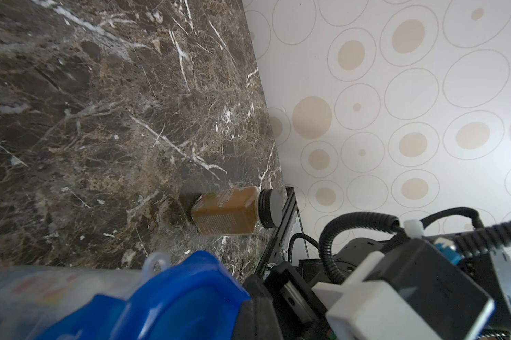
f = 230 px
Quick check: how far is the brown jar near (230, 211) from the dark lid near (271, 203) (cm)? roughly 4.9 cm
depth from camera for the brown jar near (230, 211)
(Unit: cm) It's 26.5 cm away.
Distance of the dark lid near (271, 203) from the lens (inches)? Approximately 10.0 in.
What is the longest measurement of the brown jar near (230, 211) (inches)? About 4.4 in.
